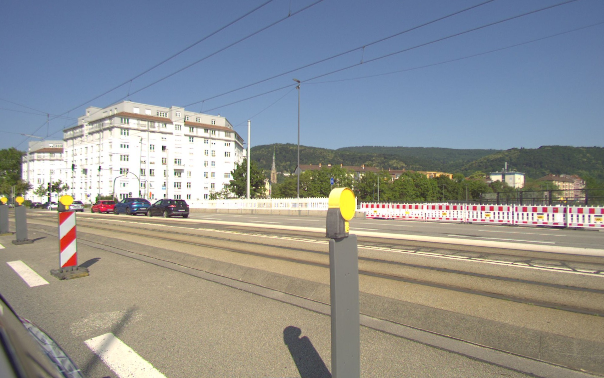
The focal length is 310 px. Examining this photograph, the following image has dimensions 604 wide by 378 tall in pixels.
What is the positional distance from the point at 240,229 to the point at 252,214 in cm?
1660

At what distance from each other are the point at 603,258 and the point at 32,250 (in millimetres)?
13688

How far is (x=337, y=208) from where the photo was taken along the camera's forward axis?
22.8 m

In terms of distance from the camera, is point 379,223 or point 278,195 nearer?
point 379,223

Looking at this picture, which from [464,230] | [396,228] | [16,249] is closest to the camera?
[16,249]

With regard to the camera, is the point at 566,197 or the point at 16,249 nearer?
the point at 16,249

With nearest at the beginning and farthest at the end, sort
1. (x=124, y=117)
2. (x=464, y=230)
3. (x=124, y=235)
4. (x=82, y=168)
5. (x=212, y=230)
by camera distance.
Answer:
1. (x=124, y=235)
2. (x=212, y=230)
3. (x=464, y=230)
4. (x=124, y=117)
5. (x=82, y=168)

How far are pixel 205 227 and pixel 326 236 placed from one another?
20.4 feet

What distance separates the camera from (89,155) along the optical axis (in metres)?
76.8

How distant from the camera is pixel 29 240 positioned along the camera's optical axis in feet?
33.9

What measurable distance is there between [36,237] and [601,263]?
643 inches

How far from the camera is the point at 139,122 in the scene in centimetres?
7209

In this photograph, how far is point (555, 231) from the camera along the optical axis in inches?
526

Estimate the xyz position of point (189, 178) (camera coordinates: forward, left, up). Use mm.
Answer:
(79013, 27157, 2323)

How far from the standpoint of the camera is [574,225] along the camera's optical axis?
14407 millimetres

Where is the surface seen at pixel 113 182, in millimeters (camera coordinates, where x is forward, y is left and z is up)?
(69007, 40409, 1136)

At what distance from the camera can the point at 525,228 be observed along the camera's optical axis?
14.9 metres

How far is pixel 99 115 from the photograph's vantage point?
78967 mm

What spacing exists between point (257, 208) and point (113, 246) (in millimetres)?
20178

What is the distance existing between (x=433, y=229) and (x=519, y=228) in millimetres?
4736

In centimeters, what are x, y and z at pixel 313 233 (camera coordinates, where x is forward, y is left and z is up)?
(1094, -55, -154)

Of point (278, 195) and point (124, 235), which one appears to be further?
point (278, 195)

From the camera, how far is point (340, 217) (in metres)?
22.5
